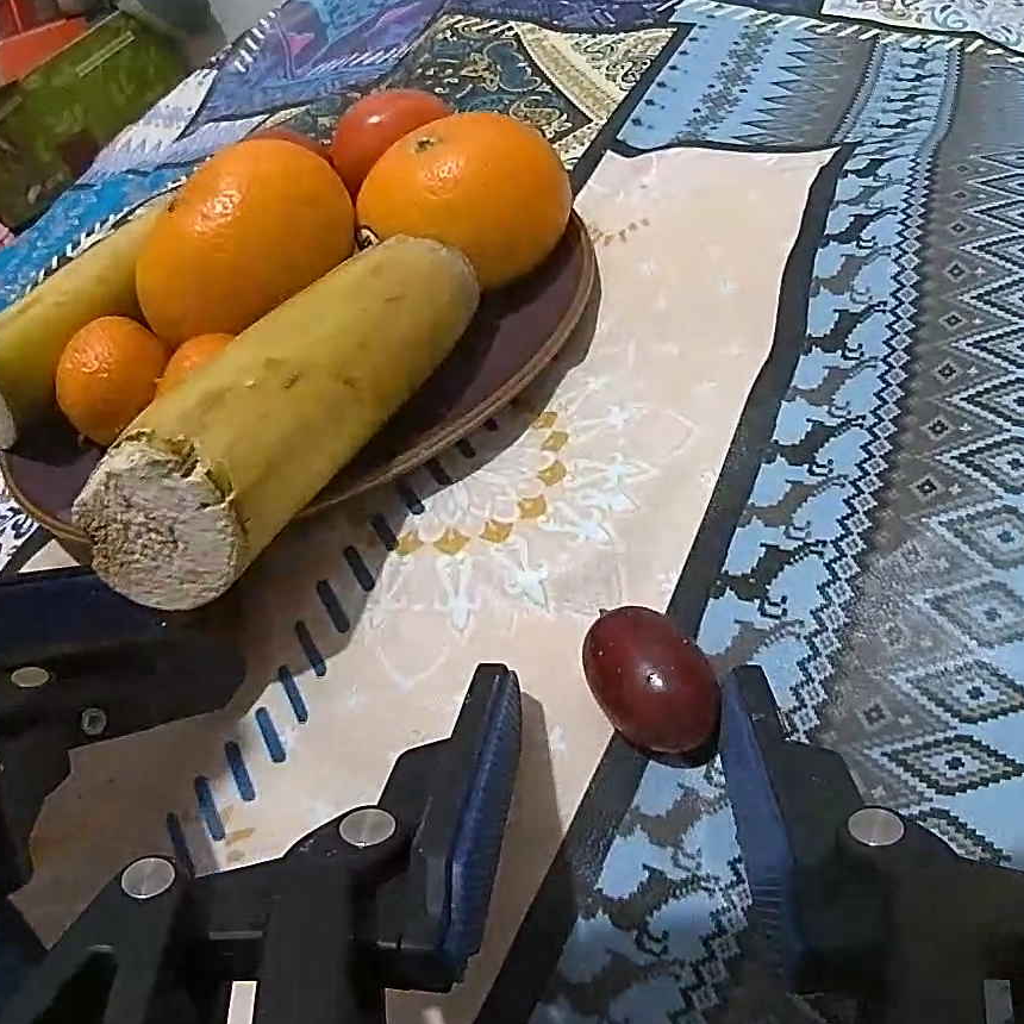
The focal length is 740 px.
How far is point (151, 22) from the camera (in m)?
1.080
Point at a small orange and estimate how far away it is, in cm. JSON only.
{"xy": [478, 181], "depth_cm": 17.8}
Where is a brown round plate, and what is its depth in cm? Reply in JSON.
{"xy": [524, 322], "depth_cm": 18.4}
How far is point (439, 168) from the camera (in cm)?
17.8
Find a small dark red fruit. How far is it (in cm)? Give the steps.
Position in the image: (656, 687)
Opposite edges: (593, 625), (707, 738)
Span in the image = sqrt((707 - 593)^2 + (738 - 625)^2) = 161 px
Real span ≈ 2.7 cm
Depth = focal length * real span / span in the image = 740 * 2.7 / 161 = 12.4 cm
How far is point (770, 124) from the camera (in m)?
0.236
